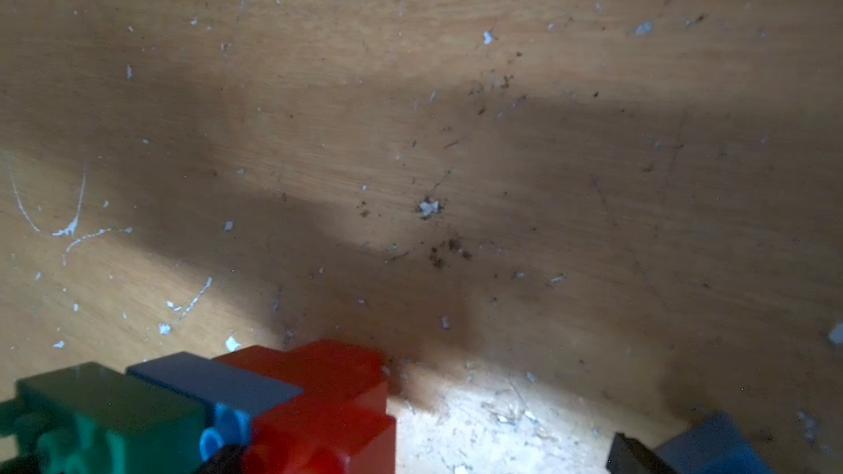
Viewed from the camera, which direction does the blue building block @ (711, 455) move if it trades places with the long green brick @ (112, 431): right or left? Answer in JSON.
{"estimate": "left"}

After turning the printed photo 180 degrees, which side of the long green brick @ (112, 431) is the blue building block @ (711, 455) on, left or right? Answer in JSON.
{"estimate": "left"}

